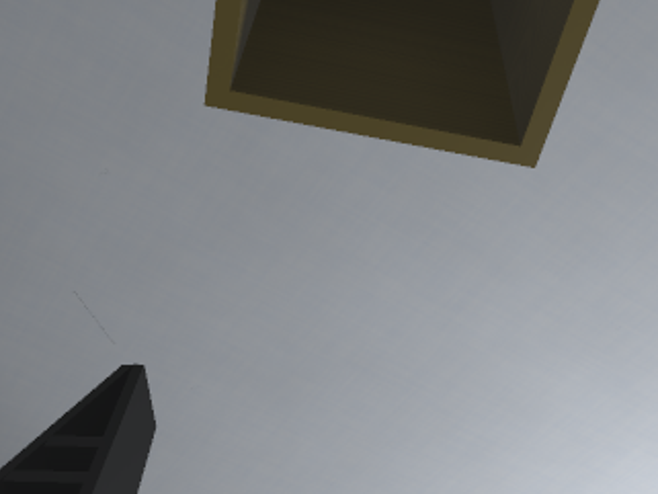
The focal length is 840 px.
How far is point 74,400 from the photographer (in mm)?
380

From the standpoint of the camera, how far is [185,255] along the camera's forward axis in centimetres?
32.2

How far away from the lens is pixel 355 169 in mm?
291

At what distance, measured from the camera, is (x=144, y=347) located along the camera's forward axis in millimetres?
356

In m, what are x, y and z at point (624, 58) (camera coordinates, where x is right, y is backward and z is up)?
(0.093, -0.255, 0.059)

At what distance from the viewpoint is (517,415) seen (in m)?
0.37

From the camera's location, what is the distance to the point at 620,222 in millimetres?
298

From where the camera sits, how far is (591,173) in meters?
0.28

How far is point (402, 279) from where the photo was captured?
32.3 centimetres

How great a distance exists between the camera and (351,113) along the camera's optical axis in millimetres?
181
